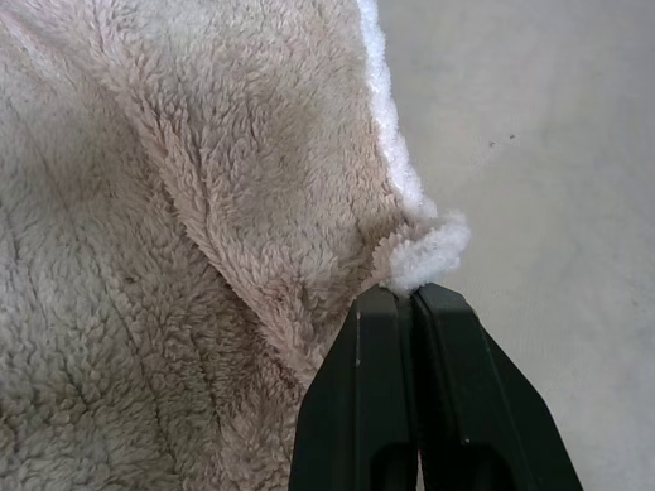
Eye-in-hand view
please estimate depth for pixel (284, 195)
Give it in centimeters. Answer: approximately 10.6 centimeters
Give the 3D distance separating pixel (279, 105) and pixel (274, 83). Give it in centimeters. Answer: approximately 0.5 centimeters
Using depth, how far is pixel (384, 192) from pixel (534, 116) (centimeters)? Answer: approximately 7.1 centimeters
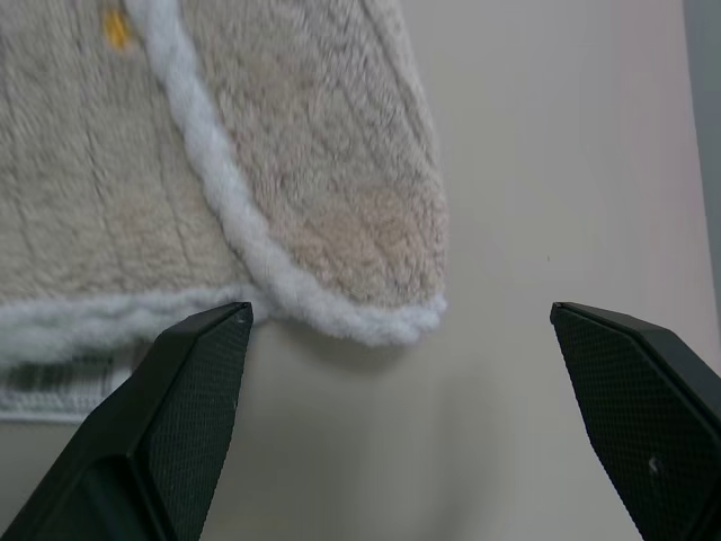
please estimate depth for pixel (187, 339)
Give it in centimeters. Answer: approximately 7.2 centimeters
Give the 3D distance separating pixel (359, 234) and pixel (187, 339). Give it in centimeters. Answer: approximately 5.7 centimeters
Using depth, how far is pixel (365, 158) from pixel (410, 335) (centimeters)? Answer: approximately 5.1 centimeters
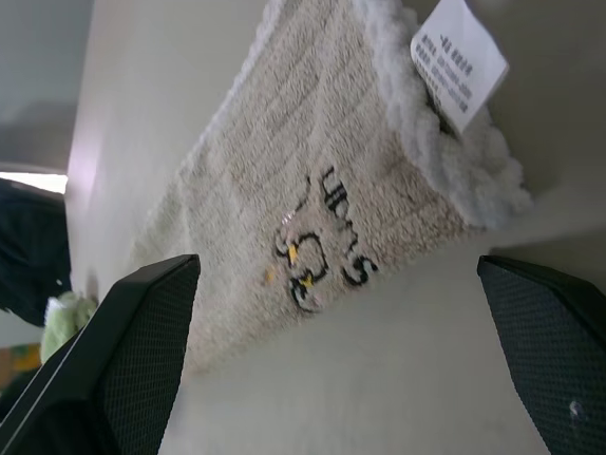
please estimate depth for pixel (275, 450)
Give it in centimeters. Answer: approximately 16.9 centimeters
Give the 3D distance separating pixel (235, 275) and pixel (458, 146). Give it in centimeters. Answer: approximately 11.7 centimeters
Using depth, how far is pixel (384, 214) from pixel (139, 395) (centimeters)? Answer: approximately 6.3 centimeters
